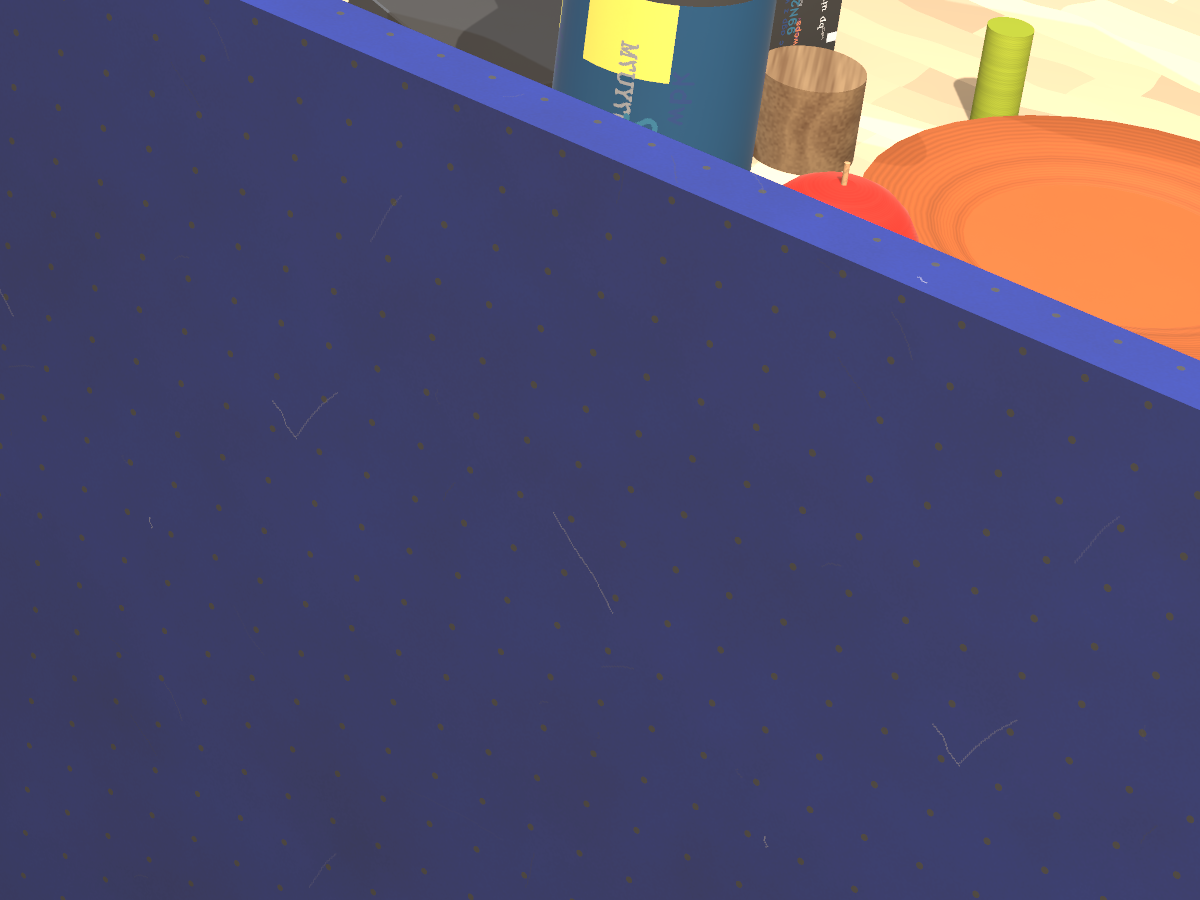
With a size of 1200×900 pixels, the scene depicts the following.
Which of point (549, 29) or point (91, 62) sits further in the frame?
point (549, 29)

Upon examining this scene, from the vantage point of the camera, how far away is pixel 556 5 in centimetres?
175.0

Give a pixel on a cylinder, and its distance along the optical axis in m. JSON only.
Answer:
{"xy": [1002, 68], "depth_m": 1.764}

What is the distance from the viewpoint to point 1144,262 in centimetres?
167.4

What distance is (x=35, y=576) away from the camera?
1047 mm

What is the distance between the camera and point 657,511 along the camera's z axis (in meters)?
0.898

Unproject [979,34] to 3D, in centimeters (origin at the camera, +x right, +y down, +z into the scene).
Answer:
(19.3, -21.2, 188.2)

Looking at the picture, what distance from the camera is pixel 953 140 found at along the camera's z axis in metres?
1.738

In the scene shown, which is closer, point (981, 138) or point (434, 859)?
point (434, 859)

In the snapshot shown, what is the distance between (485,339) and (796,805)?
138mm

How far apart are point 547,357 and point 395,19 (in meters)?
0.840

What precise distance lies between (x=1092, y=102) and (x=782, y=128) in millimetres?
199

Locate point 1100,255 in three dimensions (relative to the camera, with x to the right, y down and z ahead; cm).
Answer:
(22.7, -8.8, 167.5)

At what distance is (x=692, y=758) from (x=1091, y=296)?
0.758 metres

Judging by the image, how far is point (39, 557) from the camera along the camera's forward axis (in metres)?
1.042

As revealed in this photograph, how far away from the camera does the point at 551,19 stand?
5.694 feet

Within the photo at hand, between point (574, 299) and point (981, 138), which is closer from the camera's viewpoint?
point (574, 299)

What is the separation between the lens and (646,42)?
58.87 inches
